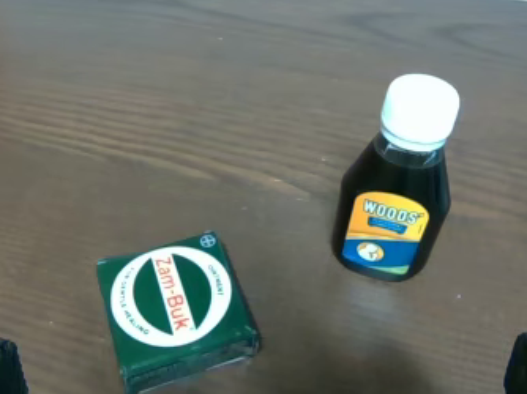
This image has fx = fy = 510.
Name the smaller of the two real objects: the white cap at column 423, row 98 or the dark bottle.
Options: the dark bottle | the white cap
the white cap

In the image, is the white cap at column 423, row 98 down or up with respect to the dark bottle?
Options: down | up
up

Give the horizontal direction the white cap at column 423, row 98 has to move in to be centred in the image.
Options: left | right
left

